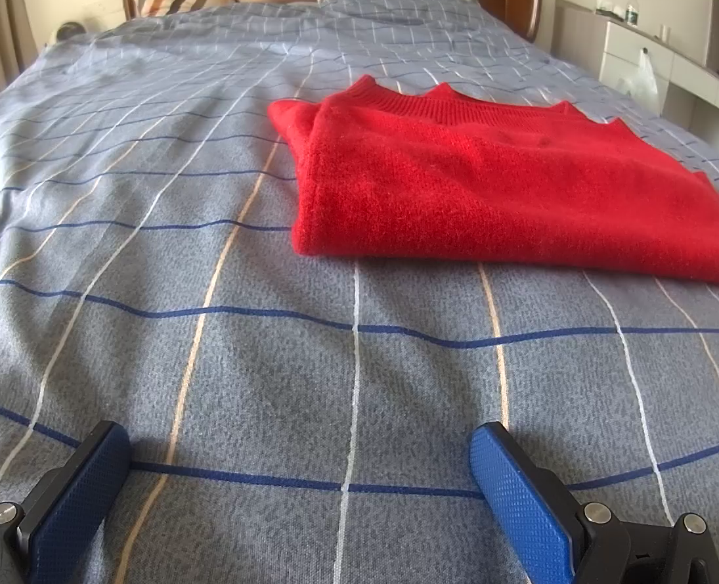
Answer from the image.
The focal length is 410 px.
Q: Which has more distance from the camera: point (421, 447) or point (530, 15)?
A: point (530, 15)
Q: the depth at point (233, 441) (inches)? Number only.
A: 3.4
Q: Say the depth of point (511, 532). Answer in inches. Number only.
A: 2.8
